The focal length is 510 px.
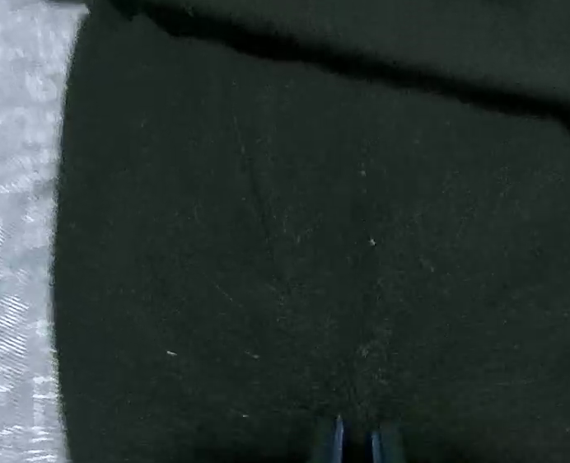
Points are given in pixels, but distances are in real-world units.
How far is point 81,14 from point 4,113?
0.261 feet

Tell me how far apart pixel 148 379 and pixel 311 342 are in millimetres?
54

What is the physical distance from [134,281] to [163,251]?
0.58 inches

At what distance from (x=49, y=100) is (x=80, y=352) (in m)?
0.137

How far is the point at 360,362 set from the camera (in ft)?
0.509

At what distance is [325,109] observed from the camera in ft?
0.696

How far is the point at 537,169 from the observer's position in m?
0.198

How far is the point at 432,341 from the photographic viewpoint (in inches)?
6.24

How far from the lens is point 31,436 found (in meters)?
0.146

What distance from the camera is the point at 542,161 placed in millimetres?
201

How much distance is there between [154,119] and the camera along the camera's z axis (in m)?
0.208

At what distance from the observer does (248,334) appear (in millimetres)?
160

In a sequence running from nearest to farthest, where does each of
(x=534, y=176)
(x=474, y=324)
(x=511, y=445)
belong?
(x=511, y=445), (x=474, y=324), (x=534, y=176)

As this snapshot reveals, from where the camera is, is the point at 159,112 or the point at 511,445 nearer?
the point at 511,445

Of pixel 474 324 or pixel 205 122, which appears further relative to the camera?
pixel 205 122

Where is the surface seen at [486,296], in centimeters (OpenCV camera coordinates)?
(7.0, 2.2, 16.7)

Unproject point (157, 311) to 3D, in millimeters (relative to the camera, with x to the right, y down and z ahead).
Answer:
(-42, 26, 163)

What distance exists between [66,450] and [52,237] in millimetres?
84

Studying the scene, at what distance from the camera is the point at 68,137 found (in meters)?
0.205

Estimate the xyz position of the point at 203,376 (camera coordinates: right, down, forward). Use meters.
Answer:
(-0.026, 0.044, 0.152)

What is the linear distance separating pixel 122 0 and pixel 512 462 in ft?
0.901

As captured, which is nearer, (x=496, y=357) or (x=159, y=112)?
(x=496, y=357)

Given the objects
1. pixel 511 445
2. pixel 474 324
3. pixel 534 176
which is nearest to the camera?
pixel 511 445
